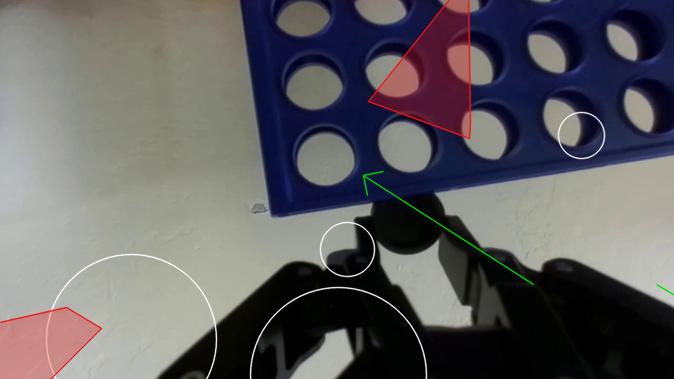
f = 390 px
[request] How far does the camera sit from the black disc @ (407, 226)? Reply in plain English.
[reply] The distance between the camera and the black disc @ (407, 226) comes out to 15.9 centimetres.
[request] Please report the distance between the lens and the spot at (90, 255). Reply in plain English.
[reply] The depth of the spot at (90, 255) is 31.3 centimetres.
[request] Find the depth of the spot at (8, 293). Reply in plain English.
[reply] The spot at (8, 293) sits 30.2 centimetres from the camera.
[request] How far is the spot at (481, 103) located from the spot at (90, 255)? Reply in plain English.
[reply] A straight line from the spot at (481, 103) to the spot at (90, 255) would be 31.3 centimetres long.
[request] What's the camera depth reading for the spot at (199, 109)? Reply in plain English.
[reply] Measured from the camera, the spot at (199, 109) is 33.7 centimetres away.
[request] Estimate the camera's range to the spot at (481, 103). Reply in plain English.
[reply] By my estimate, the spot at (481, 103) is 16.3 centimetres from the camera.
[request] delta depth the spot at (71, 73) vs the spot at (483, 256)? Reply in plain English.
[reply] The additional distance from the camera to the spot at (71, 73), beyond the spot at (483, 256), is 19.9 centimetres.
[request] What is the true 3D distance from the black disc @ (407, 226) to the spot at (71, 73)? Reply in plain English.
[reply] The Euclidean distance from the black disc @ (407, 226) to the spot at (71, 73) measures 32.5 centimetres.
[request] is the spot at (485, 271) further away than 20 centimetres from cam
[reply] no
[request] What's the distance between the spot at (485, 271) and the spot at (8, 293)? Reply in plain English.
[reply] The Euclidean distance from the spot at (485, 271) to the spot at (8, 293) measures 35.8 centimetres.
